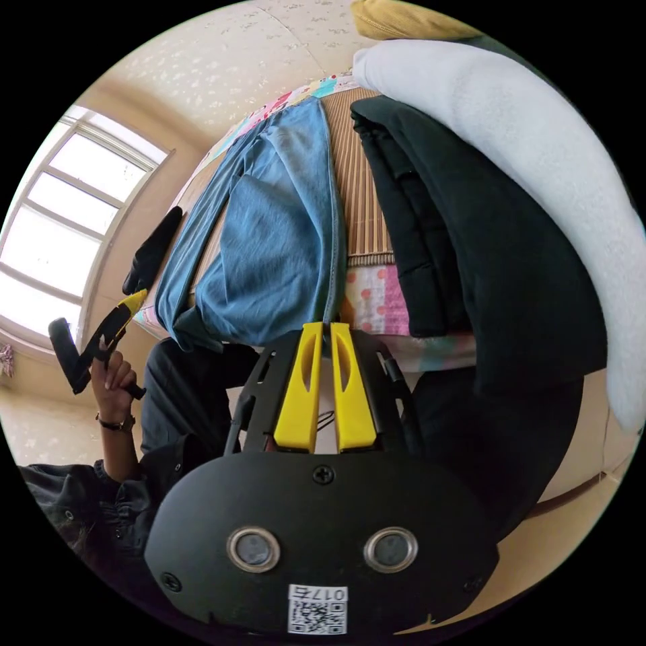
Quick one: depth of the point at x=348, y=307?
5 inches
Can you tell how far the point at x=308, y=200 is from the camera?
6 inches
Depth of the point at x=346, y=264 from the viewer?
5 inches
Report the point-to-point distance between the point at x=361, y=193 and the point at x=246, y=225.
5 inches
Is the point at x=361, y=193 or is the point at x=246, y=225 the farther one from the camera?
the point at x=246, y=225
distance camera the point at x=343, y=270
5 inches
